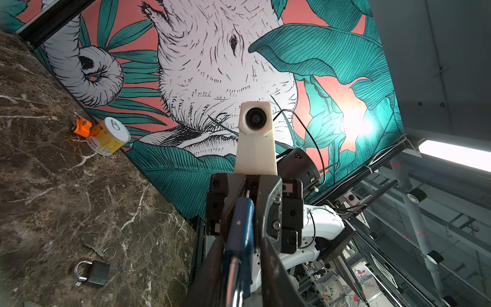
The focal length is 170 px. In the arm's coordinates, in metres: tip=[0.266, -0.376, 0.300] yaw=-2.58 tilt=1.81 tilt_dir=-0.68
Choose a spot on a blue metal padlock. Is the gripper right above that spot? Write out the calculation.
Blue metal padlock: at (240, 228)
Where the gripper would land: below the picture
Offset right in the picture ~ -0.008 m
Offset up in the picture ~ 0.001 m
Picture right, in the arm's axes = (cos(yaw), sin(yaw)) = (cos(-2.58), sin(-2.58)) = (-0.846, -0.533)
Picture up, in the arm's axes = (-sin(yaw), cos(yaw)) = (0.533, -0.846)
Move = offset right * picture right + offset up * picture up = -0.008 * (-0.846, -0.533) + 0.001 * (0.533, -0.846) = (0.007, 0.003) m
Goal = tip + move = (0.266, -0.376) + (0.007, 0.003) = (0.273, -0.373) m
Length of the move = sqrt(0.007**2 + 0.003**2) = 0.008 m
Lined up (within 0.02 m)? 0.008 < 0.02, so yes
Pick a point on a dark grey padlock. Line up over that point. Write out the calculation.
Dark grey padlock: at (92, 271)
Where the gripper would land: below the picture
Offset right in the picture ~ -0.027 m
Offset up in the picture ~ 0.175 m
Picture right, in the arm's axes = (cos(yaw), sin(yaw)) = (cos(-2.58), sin(-2.58)) = (-0.846, -0.533)
Picture up, in the arm's axes = (-sin(yaw), cos(yaw)) = (0.533, -0.846)
Move = offset right * picture right + offset up * picture up = -0.027 * (-0.846, -0.533) + 0.175 * (0.533, -0.846) = (0.116, -0.134) m
Goal = tip + move = (0.266, -0.376) + (0.116, -0.134) = (0.382, -0.510) m
Length of the move = sqrt(0.116**2 + (-0.134)**2) = 0.177 m
Already lined up (within 0.02 m)? 0.177 >= 0.02, so no
